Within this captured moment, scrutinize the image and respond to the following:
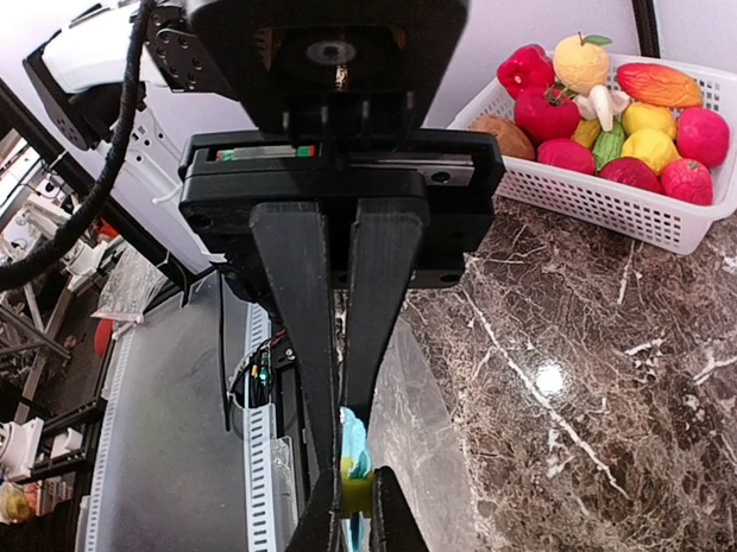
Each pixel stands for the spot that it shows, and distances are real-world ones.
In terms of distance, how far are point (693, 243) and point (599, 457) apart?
0.730 ft

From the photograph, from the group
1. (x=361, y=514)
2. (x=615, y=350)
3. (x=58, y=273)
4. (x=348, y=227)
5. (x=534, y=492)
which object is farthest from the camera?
(x=58, y=273)

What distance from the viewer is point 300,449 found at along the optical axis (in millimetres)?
417

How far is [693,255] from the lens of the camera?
33.3cm

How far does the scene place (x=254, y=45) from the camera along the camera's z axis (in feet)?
0.160

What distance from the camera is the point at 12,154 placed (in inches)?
113.63

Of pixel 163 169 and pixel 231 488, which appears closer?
pixel 163 169

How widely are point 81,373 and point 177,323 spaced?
2488mm

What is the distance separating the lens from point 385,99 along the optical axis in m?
0.067

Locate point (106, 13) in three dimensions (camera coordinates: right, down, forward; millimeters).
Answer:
(-178, -182, 199)

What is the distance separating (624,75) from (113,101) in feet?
1.886

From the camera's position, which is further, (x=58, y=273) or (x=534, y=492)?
(x=58, y=273)

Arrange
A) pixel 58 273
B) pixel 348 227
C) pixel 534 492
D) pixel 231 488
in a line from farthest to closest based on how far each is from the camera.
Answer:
pixel 58 273, pixel 231 488, pixel 534 492, pixel 348 227

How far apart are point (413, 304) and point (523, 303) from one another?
130 mm

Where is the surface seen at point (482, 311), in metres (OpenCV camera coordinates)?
(0.122, 0.038, 0.426)

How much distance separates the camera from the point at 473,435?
1.137 ft

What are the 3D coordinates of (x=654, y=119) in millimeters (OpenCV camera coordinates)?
(344, -187, 381)

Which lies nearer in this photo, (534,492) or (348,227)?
(348,227)

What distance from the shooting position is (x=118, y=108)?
32.9 cm

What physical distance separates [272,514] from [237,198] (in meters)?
0.393

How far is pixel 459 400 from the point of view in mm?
375

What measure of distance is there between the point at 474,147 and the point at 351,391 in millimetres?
80

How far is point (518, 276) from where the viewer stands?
1.412 feet
